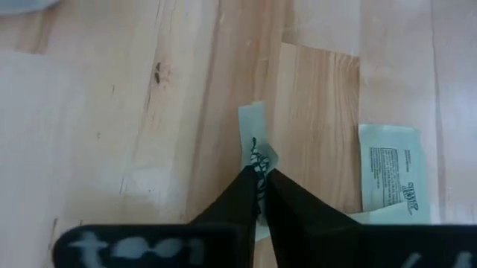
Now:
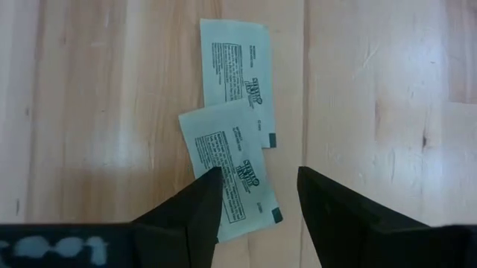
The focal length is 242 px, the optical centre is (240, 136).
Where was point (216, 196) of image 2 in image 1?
on the gripper
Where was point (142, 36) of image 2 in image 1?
[290, 127]
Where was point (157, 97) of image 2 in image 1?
hidden
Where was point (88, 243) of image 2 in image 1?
on the gripper
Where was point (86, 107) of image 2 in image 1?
hidden
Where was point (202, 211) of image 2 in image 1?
on the gripper
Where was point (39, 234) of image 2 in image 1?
on the gripper
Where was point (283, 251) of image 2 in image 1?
out of view
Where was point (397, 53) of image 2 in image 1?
out of view
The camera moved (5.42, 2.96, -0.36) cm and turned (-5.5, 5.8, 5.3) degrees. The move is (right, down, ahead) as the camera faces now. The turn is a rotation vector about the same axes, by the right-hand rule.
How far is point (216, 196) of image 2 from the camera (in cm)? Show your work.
Match in image 1: it moves with the camera, so can't triangulate
Estimated depth ~ 8.8 cm
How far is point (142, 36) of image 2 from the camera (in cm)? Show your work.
Match in image 1: (290, 127)
Lens distortion: small
Without the rotation = (290, 127) rotated by (5.5, -5.8, -5.3) degrees = (263, 100)
Shift in x = 263 - 142 = 121 px
Pixels from centre = 263 - 240 = 23 px
Depth = (focal length * move right - pixels from centre * move ahead) / shift = (242 * 5.42 - 23 * (-0.36)) / 121 = (1311.64 - (-8.28)) / 121 = 1319.92 / 121 = 10.9 cm
